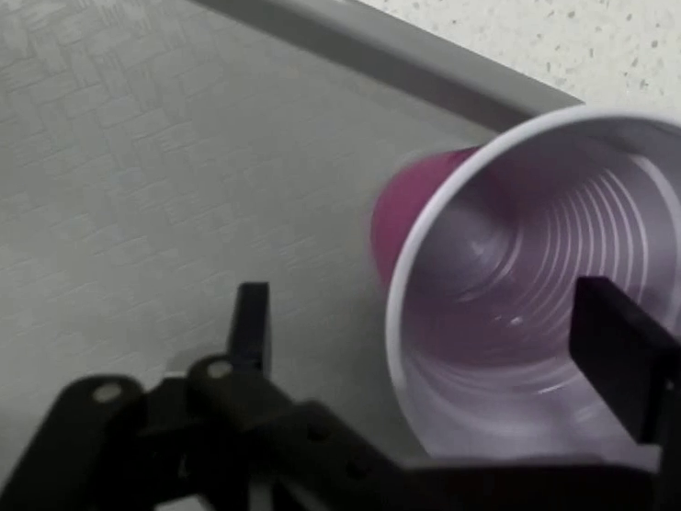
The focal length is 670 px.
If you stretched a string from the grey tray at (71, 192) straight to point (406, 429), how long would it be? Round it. 0.16 m.
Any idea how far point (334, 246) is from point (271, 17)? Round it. 0.09 m.
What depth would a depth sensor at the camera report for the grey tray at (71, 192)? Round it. 0.24 m.
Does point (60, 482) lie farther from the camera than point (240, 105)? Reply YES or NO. NO.
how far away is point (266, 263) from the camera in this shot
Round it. 0.26 m.
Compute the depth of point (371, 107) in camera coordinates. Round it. 0.25 m.
